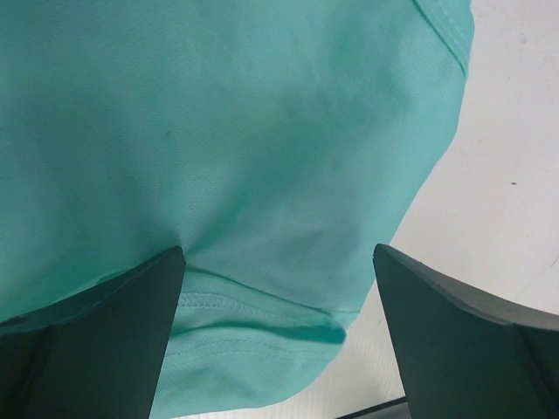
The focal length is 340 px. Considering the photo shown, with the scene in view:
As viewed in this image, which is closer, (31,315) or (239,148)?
(31,315)

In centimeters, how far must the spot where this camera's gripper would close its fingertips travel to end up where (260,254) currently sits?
1.8

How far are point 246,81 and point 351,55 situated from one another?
46mm

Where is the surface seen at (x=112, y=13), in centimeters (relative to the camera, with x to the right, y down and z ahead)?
(-5.8, -6.8, 11.4)

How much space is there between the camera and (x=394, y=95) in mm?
152

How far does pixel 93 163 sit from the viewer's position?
132 mm

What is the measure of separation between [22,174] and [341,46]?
13.5 centimetres

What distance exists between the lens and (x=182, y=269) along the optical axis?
149mm

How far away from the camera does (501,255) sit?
0.781ft

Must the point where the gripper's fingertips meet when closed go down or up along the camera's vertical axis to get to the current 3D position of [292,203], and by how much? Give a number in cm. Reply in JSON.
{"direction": "up", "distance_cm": 2.2}

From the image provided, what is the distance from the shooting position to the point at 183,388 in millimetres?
177

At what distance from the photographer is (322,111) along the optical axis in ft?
0.49

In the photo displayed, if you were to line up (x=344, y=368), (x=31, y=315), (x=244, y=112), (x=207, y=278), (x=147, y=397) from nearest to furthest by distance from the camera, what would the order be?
(x=31, y=315), (x=147, y=397), (x=244, y=112), (x=207, y=278), (x=344, y=368)

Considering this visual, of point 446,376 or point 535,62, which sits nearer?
point 446,376

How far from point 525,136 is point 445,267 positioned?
0.09m

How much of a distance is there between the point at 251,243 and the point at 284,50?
8.5 cm

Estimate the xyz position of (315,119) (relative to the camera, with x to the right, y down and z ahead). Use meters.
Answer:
(0.015, -0.041, 0.149)

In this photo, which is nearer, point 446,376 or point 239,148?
point 446,376

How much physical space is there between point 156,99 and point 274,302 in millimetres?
115

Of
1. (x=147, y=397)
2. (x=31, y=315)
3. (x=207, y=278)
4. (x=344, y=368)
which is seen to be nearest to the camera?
(x=31, y=315)

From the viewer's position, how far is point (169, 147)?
0.449ft

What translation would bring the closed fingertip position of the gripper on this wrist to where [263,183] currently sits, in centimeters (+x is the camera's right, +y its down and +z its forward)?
(-0.7, -3.1, 0.5)

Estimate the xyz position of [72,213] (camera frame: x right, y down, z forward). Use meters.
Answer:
(-0.085, 0.000, 0.136)

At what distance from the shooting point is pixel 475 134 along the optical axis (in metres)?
0.18

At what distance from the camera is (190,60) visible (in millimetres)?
127

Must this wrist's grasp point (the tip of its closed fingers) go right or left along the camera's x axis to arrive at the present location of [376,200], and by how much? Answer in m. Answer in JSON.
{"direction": "right", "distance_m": 0.051}
